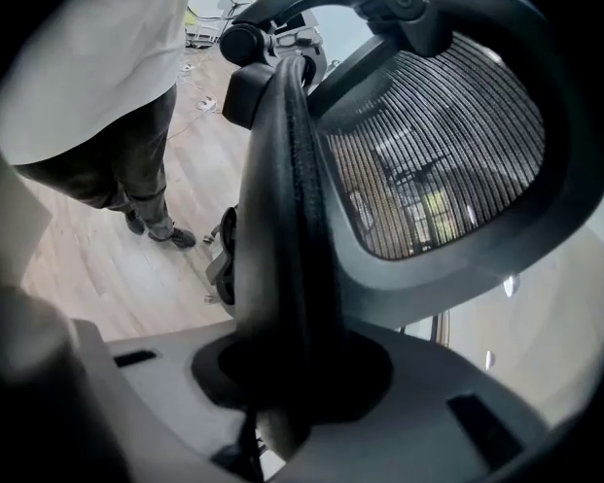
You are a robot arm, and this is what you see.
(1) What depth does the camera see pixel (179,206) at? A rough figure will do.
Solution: about 33 inches
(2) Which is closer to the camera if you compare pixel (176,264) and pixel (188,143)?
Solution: pixel (176,264)
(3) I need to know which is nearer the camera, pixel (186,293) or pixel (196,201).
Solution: pixel (186,293)
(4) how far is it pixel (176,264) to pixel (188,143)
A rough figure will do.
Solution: about 41 inches
